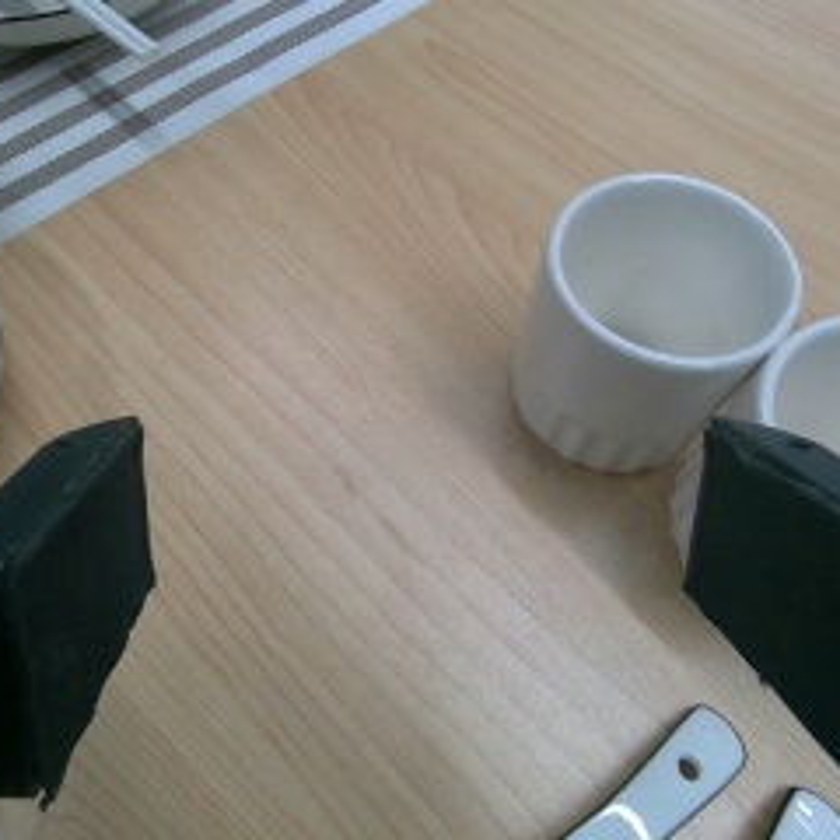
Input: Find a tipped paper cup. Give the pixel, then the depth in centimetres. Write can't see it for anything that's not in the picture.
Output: can't see it
